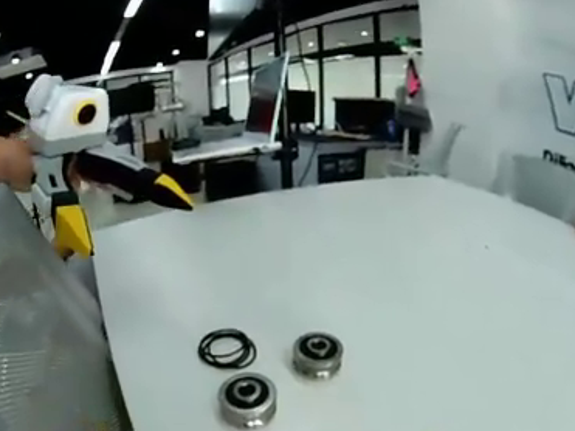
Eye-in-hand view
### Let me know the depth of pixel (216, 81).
461.6 centimeters

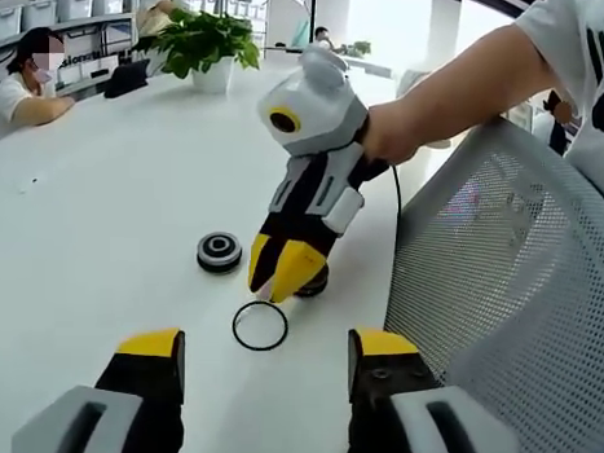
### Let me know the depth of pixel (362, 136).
22.6 centimeters

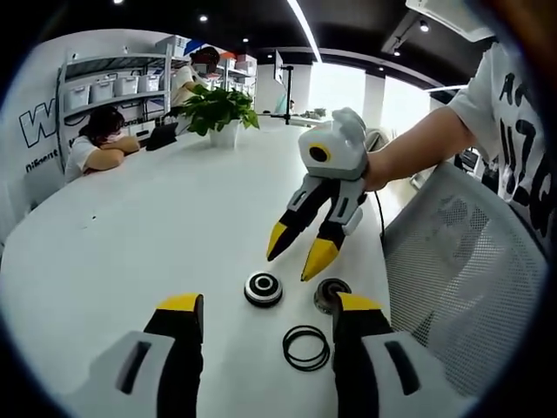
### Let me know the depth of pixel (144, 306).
15.9 centimeters

